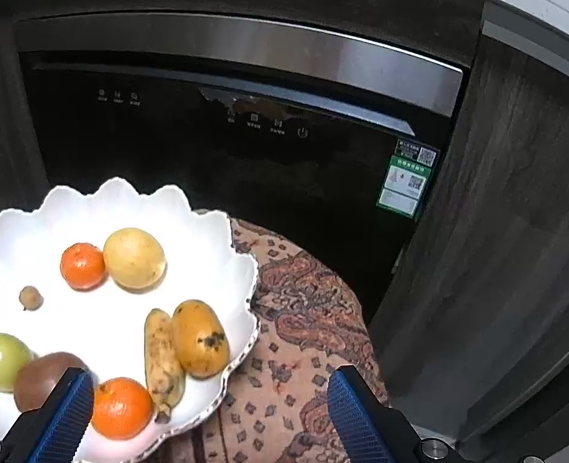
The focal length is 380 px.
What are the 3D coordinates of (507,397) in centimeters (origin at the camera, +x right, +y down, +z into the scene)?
(40.9, 27.0, 54.8)

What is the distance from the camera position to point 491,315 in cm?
46.5

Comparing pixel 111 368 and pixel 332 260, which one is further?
pixel 332 260

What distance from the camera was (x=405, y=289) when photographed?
1.617 feet

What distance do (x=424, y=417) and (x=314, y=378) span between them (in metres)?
0.508

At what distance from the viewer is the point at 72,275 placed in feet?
1.040

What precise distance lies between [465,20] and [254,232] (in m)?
0.321

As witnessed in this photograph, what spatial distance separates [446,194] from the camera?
395mm

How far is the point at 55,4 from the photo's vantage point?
38.0 cm

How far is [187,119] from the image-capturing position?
17.51 inches

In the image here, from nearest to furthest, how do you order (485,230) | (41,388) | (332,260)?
(41,388), (485,230), (332,260)

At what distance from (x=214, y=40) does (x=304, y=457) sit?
0.400 metres

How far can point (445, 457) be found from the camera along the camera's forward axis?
0.233ft

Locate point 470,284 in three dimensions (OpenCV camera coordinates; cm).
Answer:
(24.3, 6.2, 45.0)

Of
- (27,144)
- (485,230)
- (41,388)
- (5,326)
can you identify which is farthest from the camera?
(27,144)

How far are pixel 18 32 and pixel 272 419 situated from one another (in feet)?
1.995

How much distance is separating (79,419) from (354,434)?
0.250ft

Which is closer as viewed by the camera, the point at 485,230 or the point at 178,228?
the point at 178,228

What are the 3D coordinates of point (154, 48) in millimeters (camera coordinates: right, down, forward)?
(-140, -217, 392)

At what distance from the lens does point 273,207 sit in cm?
48.8

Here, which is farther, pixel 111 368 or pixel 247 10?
pixel 247 10

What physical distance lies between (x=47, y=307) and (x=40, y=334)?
0.031 meters

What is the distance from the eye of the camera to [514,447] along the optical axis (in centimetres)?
51.3
